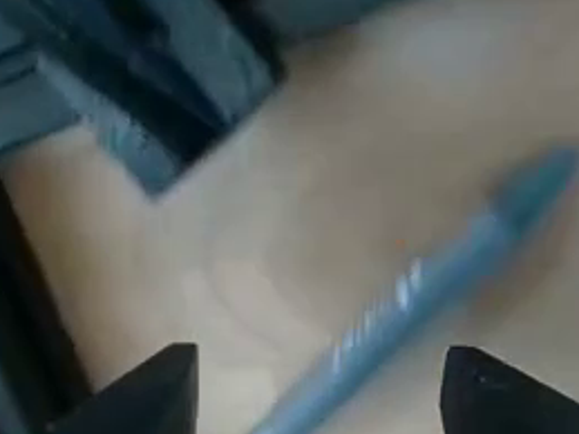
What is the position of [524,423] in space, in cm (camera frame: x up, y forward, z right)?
(-2.2, 7.7, 2.5)

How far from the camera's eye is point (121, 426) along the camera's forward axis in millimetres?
75

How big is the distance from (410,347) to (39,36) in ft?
0.251

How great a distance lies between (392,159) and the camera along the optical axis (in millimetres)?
114

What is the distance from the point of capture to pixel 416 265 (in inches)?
4.65

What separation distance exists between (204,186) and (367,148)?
29 mm

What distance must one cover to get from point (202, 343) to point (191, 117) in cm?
5.8

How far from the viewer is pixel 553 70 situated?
10.3 centimetres

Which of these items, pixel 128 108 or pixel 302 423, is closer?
pixel 128 108

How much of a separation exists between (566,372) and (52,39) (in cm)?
9.1

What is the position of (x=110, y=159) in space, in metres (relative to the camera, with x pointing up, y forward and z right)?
(0.010, 0.129, -0.032)

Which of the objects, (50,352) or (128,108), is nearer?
(128,108)

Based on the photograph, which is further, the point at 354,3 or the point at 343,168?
the point at 343,168

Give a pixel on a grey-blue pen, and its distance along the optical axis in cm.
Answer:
[399, 321], 12.0 cm

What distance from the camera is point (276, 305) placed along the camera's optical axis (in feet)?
0.421

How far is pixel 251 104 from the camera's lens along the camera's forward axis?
0.295ft

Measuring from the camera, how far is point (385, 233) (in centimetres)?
11.8

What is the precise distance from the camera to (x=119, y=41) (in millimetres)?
86
